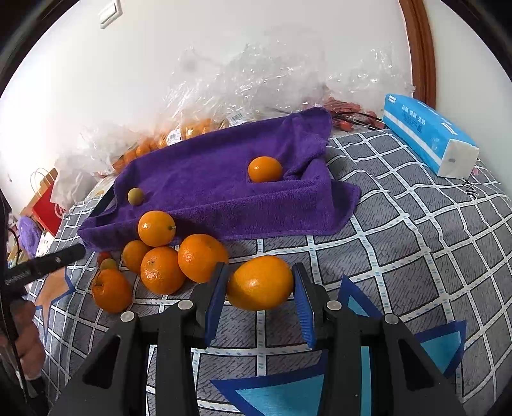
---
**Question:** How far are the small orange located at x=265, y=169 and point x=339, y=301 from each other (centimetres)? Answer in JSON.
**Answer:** {"result_cm": 14.4}

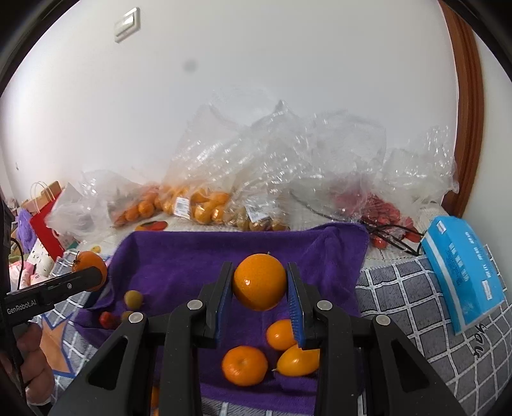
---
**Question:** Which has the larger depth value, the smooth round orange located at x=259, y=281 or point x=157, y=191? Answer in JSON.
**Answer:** {"result": "point x=157, y=191"}

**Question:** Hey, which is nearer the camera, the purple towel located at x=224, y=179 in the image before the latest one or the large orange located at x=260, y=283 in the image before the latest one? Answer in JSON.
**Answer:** {"result": "large orange"}

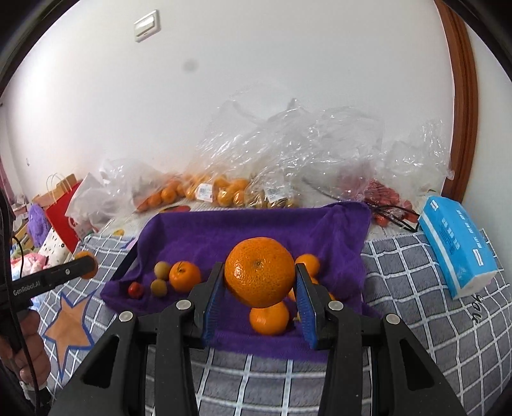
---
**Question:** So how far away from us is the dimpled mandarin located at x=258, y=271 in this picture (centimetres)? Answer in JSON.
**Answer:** {"result_cm": 10.0}

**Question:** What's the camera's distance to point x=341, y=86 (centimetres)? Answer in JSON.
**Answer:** {"result_cm": 32.4}

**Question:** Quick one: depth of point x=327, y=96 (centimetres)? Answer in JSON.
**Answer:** {"result_cm": 34.3}

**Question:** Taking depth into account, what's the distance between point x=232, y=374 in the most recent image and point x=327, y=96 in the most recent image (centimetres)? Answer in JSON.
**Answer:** {"result_cm": 48.9}

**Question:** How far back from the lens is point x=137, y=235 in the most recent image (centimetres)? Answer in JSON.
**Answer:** {"result_cm": 36.8}

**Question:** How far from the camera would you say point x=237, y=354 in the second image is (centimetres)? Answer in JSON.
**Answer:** {"result_cm": 14.2}

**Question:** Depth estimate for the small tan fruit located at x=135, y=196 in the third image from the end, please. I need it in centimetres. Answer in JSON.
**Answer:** {"result_cm": 24.7}

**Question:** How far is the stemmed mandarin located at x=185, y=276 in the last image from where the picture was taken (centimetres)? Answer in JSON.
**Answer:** {"result_cm": 22.5}

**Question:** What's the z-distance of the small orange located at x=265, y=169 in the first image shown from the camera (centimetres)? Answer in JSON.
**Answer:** {"result_cm": 20.0}

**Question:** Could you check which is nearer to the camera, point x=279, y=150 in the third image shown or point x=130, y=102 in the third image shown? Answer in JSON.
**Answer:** {"result": "point x=279, y=150 in the third image shown"}

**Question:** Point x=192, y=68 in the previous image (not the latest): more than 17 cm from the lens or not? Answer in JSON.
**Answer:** {"result": true}

